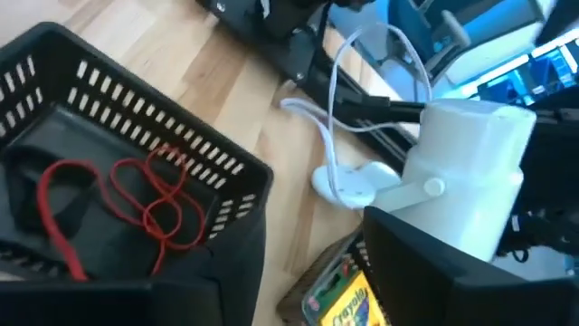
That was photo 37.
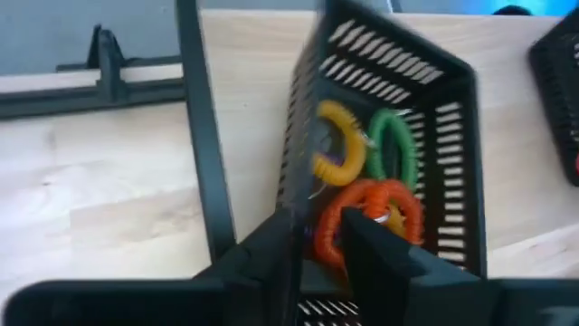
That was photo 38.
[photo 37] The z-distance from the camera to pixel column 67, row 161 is 0.162 m.
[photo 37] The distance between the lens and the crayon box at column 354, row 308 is 0.245 m.
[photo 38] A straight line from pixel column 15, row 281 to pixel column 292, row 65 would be 0.296 m long.
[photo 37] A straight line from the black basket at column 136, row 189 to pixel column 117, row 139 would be 0.037 m long.
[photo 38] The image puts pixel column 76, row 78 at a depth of 0.297 m.
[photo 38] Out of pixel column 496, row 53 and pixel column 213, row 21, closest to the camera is pixel column 213, row 21.
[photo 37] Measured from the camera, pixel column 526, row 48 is 3.629 m away.
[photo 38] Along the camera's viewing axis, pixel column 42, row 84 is 0.283 m out.
